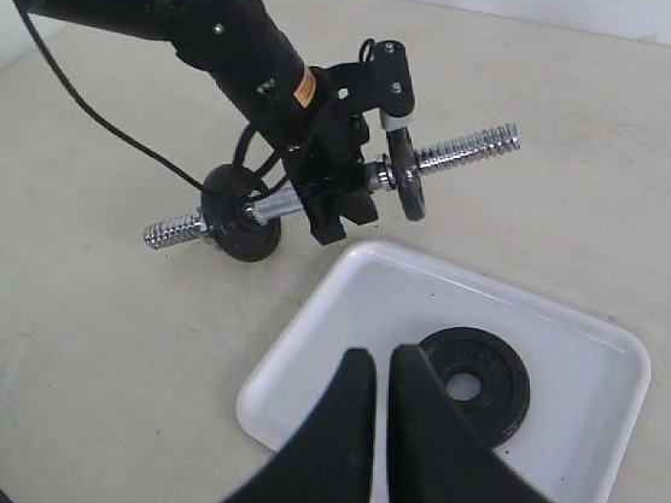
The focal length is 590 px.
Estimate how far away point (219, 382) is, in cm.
48.1
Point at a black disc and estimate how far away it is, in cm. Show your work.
Position in the image: (460, 351)
Edges: (449, 330), (521, 425)
Size in pixels = sqrt((521 - 449)^2 + (425 - 330)^2) = 119 px
True size ≈ 8.6 cm
Distance = focal length * true size / size in pixels = 590 * 8.6 / 119 = 42.6 cm
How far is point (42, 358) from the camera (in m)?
0.529
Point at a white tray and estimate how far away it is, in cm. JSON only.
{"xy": [387, 296], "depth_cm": 50.4}
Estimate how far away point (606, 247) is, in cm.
49.8
